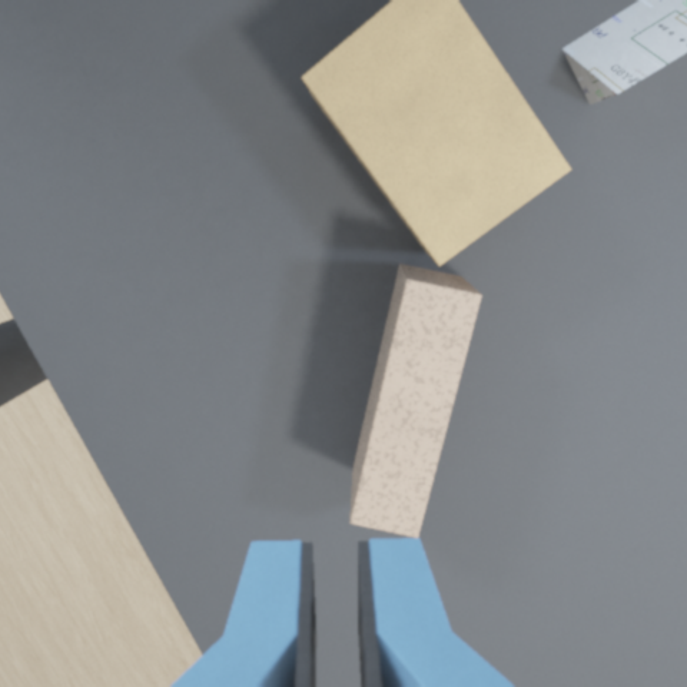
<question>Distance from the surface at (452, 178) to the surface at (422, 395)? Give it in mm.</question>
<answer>145mm.</answer>
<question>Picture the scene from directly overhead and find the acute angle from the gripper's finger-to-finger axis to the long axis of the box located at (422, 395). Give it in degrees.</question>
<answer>77 degrees.</answer>
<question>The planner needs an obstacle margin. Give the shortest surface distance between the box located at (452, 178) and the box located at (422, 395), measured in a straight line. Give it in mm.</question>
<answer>12mm.</answer>
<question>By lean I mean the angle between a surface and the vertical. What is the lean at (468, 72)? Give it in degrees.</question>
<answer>90 degrees.</answer>
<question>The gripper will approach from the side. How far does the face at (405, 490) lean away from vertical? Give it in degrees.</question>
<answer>90 degrees.</answer>
